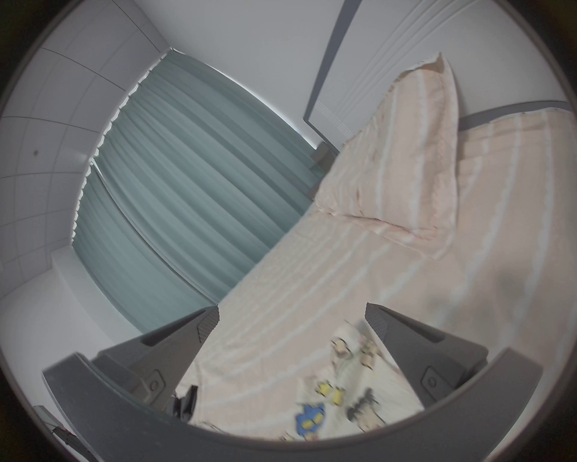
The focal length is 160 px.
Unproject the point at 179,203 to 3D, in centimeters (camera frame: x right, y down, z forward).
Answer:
(-100.7, -25.1, 124.9)

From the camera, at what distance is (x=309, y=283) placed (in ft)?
1.251

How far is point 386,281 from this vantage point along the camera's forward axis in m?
0.206

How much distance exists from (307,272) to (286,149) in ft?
3.869

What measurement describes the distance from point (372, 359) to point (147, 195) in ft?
6.237

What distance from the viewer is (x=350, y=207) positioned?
1.293 ft

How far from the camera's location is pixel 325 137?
90.6 cm

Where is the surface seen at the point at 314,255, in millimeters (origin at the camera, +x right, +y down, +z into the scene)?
(80, 76, 470)

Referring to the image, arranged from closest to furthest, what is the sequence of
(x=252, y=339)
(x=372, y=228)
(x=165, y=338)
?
(x=165, y=338)
(x=372, y=228)
(x=252, y=339)

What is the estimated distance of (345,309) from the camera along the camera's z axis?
233 mm

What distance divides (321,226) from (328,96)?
59.0 cm

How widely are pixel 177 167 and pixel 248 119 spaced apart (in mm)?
776

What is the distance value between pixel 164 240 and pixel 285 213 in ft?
4.060

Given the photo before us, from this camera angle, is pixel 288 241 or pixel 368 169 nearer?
pixel 368 169

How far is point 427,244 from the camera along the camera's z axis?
7.18 inches

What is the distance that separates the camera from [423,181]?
19.4 centimetres

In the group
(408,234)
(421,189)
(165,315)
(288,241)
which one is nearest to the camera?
(421,189)

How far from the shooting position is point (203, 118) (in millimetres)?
1107

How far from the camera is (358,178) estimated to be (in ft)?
1.218

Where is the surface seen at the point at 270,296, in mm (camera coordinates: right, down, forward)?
(-63, 225, 510)

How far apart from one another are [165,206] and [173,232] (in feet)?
0.879

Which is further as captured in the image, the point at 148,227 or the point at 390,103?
the point at 148,227

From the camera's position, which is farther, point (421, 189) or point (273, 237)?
point (273, 237)
